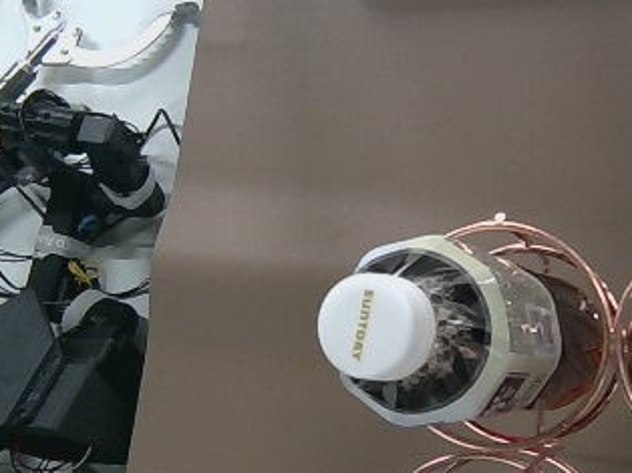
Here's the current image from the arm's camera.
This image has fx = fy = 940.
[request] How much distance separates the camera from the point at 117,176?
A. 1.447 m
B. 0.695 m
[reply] B
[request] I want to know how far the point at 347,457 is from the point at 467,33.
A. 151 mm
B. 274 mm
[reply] B
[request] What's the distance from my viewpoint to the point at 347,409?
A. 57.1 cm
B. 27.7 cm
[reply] A
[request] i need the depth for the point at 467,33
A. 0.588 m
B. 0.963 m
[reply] A
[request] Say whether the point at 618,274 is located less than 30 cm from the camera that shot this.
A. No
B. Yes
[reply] A
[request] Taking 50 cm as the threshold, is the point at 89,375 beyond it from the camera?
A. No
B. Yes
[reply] B
